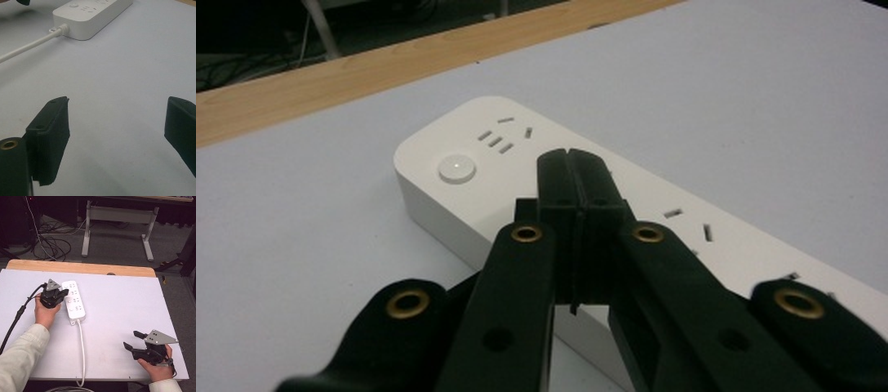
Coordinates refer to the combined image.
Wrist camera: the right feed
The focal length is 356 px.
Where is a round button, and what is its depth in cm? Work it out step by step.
Pixel: (456, 168)
Opposite edges: (440, 175), (473, 163)
Size in pixels = √((473 - 440)² + (175 - 163)²) = 35 px
Physical size ≈ 1.4 cm
Depth = focal length · physical size / size in pixels = 356 · 1.4 / 35 = 14.2 cm
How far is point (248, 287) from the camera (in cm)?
14.3
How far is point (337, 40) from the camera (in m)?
1.56
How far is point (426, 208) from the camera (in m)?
0.14
